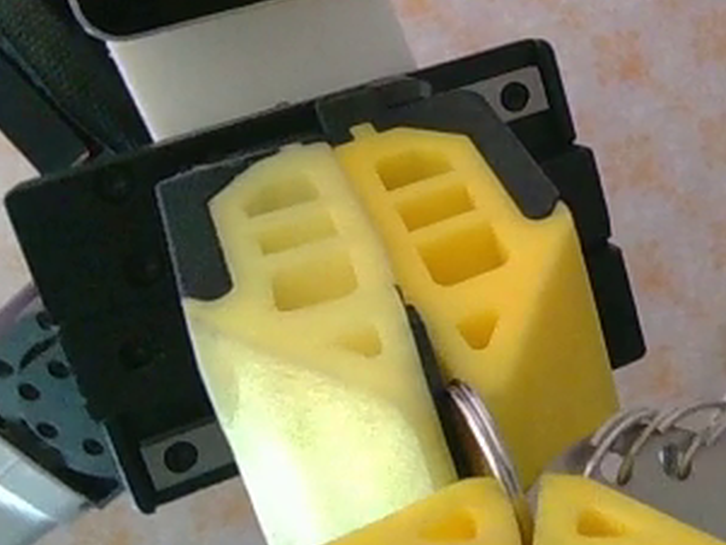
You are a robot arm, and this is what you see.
**Question:** If you measured straight from the spot at column 370, row 300 to the spot at column 314, row 114 with a ruler, what would you get (cm)? Leave out the unit.
**Answer:** 6.0

**Question:** Check whether the distance from the camera to the spot at column 411, row 307 is below 20 cm.
**Answer:** Yes

**Question:** Between the spot at column 334, row 319 and the spot at column 273, row 66, which is further from where the shot was taken?
**Answer:** spot at column 273, row 66

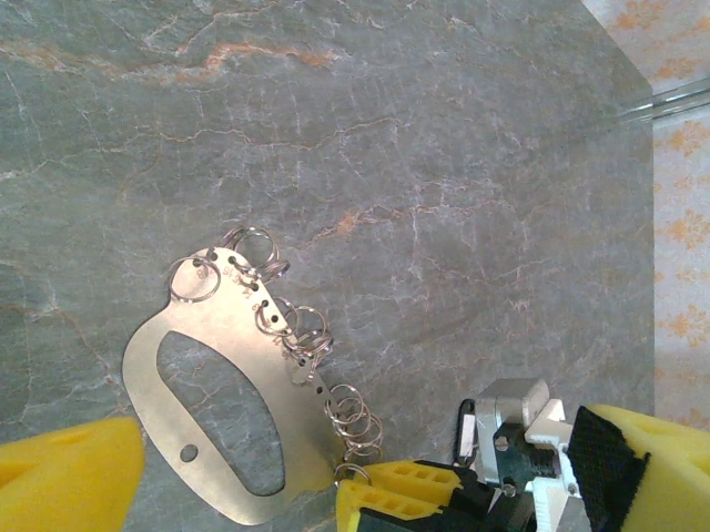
**Question:** If you measured straight from the spot at column 34, row 476 to the spot at column 381, row 431 with a ruler, what would you get (cm)? Leave out the unit.
**Answer:** 23.3

**Question:** Check whether the distance from the camera to the spot at column 151, row 192 is below 40 cm.
**Answer:** Yes

**Question:** Between the spot at column 483, row 412 and the spot at column 34, row 476, which is further from where the shot was taken?
**Answer:** spot at column 483, row 412

